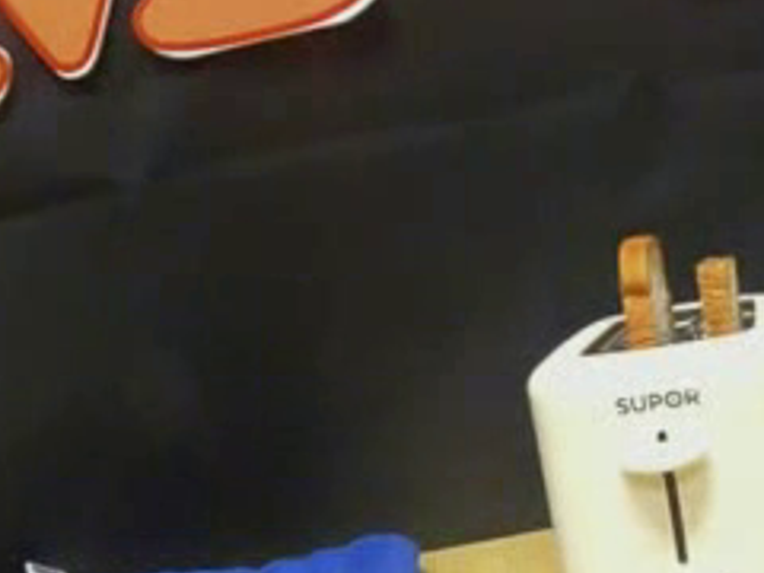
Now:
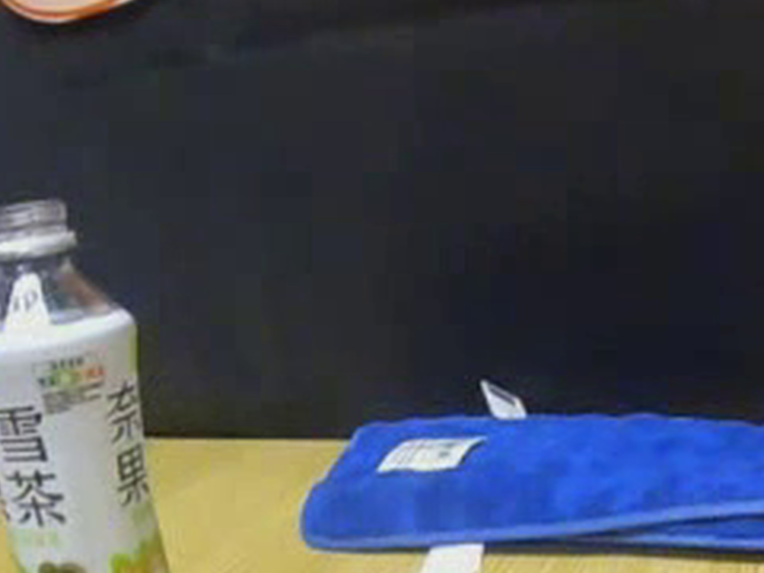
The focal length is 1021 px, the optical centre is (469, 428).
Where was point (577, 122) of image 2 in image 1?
[45, 317]
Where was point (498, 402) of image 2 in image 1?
out of view
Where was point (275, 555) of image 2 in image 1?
out of view
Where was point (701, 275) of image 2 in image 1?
[176, 438]
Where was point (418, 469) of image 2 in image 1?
out of view
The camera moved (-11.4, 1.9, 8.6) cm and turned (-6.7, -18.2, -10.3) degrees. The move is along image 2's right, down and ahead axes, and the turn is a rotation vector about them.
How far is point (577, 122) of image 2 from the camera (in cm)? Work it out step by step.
Same point in image 1: (45, 317)
Lens distortion: too large to triangulate
Depth by eye ≈ 60.6 cm
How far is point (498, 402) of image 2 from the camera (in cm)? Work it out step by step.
Same point in image 1: out of view, so can't triangulate
Depth by eye ≈ 70.1 cm
